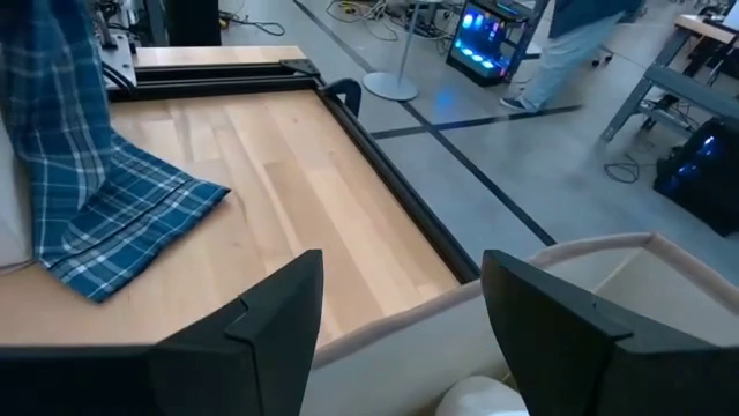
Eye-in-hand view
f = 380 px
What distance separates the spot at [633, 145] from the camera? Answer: 2.714 m
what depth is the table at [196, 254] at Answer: 0.381 m
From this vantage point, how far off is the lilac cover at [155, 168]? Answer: This image doesn't seem to have a lilac cover in it.
